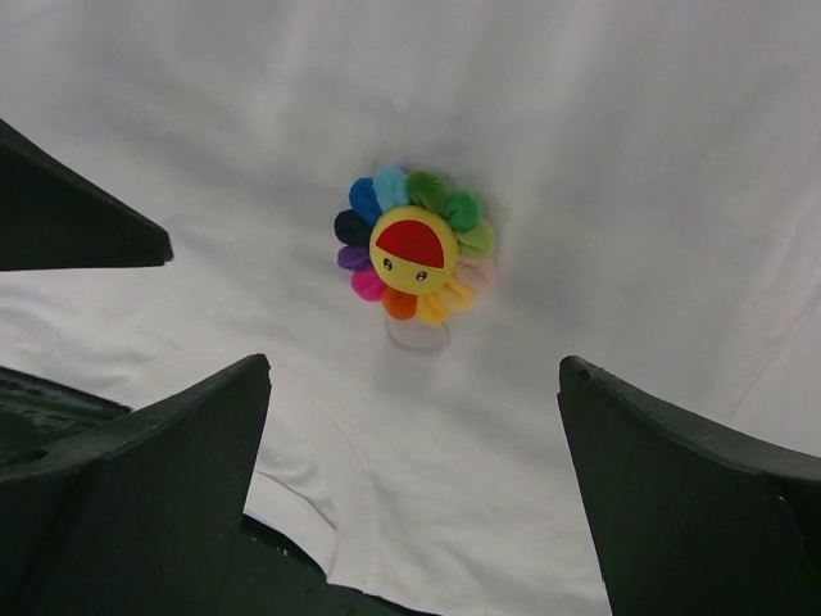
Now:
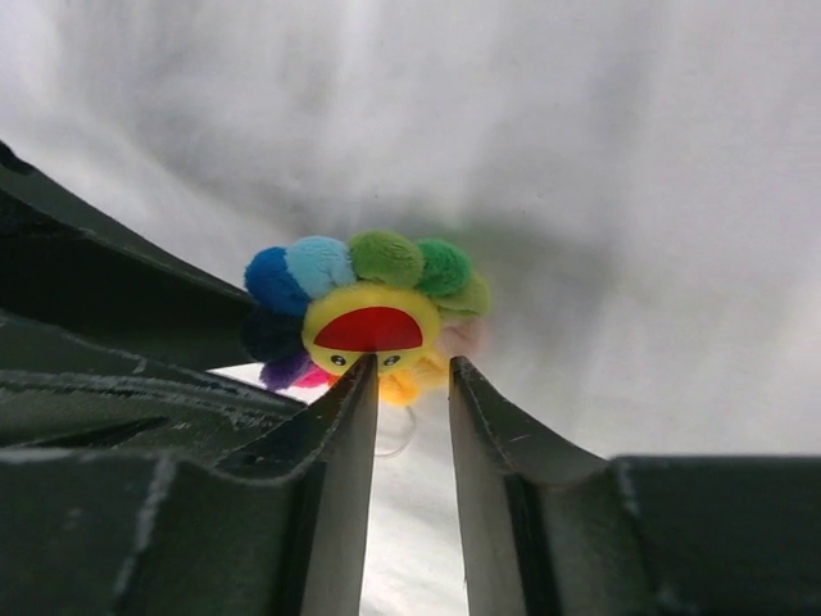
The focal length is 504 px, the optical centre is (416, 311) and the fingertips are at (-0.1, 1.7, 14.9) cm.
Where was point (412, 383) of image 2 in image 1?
[441, 305]
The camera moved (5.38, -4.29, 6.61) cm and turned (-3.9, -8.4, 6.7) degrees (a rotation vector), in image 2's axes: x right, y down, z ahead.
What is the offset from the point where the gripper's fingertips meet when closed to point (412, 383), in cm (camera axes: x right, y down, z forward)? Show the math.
In image 1: (441, 305)
Lens distortion: small
With the camera's turn undone = (441, 305) rotated by (3.9, 8.4, -6.7) degrees = (513, 263)
Disparity in y = 263 - 383 = -120 px
Pixels from centre = 263 - 311 = -48 px
Depth = (focal length * move down - pixels from centre * move ahead) / disparity = (504 * (-4.29) - (-48) * 6.61) / (-120) = (-2162.16 - (-317.28)) / (-120) = -1844.88 / (-120) = 15.4 cm
Right of the camera = (x - centre x) * depth / focal length = (412 - 416) * 15.4 / 504 = -0.1 cm
Down from the camera = (y - centre y) * depth / focal length = (383 - 311) * 15.4 / 504 = 2.2 cm
Offset = (right, down, depth) - fingertips = (-0.1, 2.2, 15.4) - (-0.1, 1.7, 14.9) = (0.0, 0.5, 0.5) cm
Between the fingers? yes
